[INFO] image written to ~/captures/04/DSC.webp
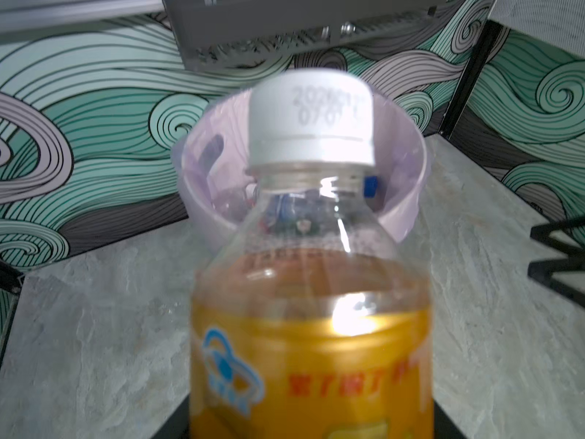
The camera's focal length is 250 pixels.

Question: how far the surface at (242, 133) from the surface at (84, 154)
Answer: 33 cm

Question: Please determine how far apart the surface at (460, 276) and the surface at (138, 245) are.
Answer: 69 cm

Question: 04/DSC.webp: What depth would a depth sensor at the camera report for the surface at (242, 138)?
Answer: 37 cm

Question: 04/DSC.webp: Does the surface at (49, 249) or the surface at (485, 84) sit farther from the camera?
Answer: the surface at (485, 84)

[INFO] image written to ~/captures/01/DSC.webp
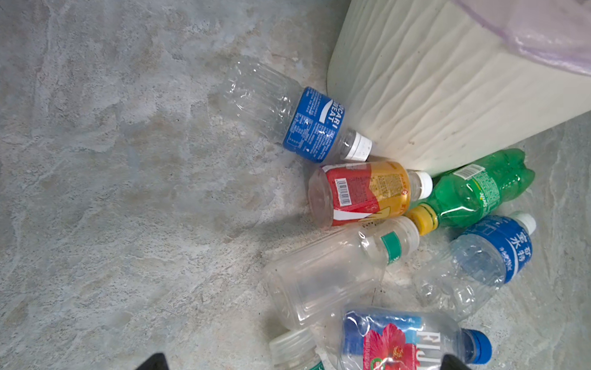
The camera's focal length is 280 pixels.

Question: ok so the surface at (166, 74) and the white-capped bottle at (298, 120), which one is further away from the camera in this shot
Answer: the surface at (166, 74)

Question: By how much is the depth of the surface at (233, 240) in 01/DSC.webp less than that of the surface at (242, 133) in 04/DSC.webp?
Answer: 8 cm

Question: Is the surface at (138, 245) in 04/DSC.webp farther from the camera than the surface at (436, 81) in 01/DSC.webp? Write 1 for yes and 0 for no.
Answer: 1

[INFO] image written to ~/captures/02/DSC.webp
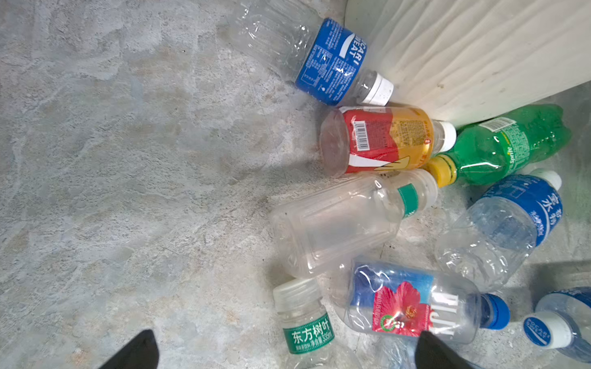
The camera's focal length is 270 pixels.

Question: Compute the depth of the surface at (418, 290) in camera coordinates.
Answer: 23 cm

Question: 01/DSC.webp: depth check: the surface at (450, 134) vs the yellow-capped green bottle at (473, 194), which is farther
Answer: the yellow-capped green bottle at (473, 194)

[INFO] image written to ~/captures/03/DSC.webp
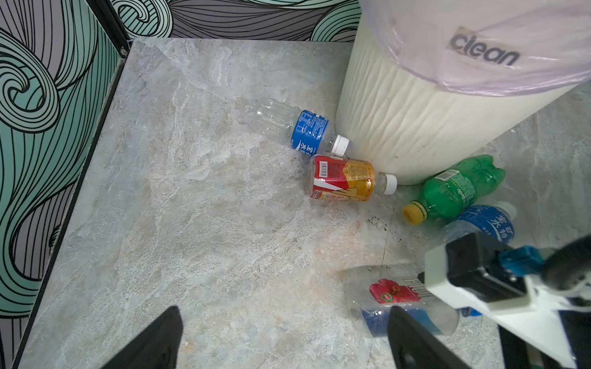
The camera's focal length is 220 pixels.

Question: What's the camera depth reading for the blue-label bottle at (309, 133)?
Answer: 36 cm

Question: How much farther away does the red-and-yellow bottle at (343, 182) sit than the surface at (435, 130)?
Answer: 6 cm

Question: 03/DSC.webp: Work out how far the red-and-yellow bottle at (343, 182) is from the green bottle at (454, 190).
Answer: 16 cm

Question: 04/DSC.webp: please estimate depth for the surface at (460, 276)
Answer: 48 cm

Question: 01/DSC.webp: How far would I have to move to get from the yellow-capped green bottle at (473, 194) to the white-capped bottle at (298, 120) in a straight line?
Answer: 20 cm

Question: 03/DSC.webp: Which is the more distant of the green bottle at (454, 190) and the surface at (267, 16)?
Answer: the surface at (267, 16)

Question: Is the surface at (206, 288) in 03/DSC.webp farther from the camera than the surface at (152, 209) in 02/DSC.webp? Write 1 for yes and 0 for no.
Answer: 1

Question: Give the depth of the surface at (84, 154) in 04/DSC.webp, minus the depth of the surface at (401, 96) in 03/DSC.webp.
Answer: 21 cm

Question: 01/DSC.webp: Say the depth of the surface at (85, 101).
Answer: 30 cm

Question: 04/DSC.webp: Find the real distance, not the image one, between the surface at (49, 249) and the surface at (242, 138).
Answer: 53 cm

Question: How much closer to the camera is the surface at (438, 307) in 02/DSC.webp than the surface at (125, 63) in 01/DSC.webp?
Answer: 8 cm

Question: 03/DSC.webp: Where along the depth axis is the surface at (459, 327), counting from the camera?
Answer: 32 cm

